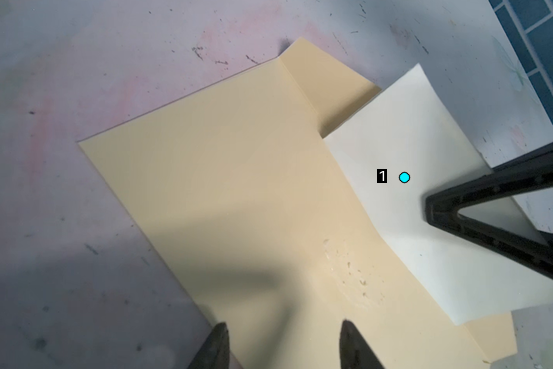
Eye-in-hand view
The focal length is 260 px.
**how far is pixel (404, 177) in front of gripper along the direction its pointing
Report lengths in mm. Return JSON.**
{"estimate_mm": 69}

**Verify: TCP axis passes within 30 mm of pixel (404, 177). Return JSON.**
{"estimate": false}

